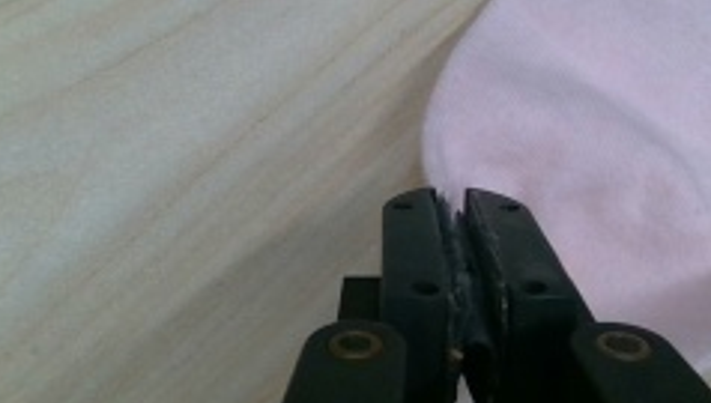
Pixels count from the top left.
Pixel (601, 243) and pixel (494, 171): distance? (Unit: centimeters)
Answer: The distance is about 2.2cm.
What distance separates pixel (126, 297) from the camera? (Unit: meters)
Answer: Its depth is about 0.116m.
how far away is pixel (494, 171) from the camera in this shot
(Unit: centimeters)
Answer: Roughly 10.6cm.
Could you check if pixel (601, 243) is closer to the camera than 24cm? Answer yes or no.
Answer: yes
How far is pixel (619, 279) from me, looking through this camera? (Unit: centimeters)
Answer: It's about 10.6cm away.
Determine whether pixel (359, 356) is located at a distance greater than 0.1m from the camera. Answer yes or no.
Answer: no
